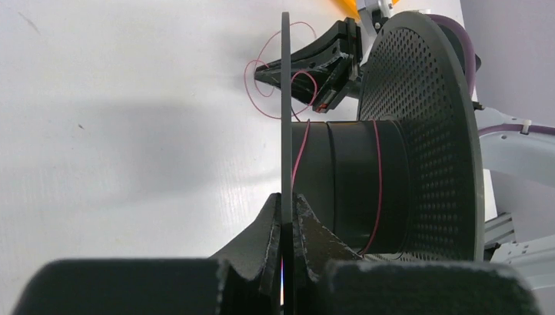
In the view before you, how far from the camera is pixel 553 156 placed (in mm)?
326

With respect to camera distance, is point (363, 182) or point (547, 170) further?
point (547, 170)

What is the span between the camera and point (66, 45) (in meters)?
0.387

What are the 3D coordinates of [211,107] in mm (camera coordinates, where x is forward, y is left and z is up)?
(458, 88, 68)

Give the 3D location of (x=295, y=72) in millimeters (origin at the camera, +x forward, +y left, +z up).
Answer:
(405, -22, 102)

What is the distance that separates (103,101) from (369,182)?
1.148ft

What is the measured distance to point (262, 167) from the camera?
48.4cm

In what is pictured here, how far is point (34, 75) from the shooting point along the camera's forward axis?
0.370 meters

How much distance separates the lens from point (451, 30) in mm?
344

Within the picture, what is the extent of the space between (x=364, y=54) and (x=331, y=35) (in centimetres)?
4.3

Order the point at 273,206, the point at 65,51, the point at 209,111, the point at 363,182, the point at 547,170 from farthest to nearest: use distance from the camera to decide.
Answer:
the point at 209,111 → the point at 65,51 → the point at 547,170 → the point at 363,182 → the point at 273,206

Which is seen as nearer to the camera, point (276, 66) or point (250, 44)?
point (276, 66)

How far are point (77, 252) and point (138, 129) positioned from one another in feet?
0.495

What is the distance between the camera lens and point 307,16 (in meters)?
0.551

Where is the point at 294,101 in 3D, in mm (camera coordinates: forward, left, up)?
(516, -27, 86)

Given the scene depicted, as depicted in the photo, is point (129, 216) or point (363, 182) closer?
point (363, 182)

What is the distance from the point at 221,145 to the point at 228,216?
9.7 cm

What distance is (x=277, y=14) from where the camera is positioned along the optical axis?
52.3 cm

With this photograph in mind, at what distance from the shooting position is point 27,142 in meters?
0.361

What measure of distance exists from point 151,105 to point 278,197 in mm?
340

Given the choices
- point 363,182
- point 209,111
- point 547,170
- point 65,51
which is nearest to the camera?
point 363,182

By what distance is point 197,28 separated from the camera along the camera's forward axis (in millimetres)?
461

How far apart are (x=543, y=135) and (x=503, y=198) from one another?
0.547 metres
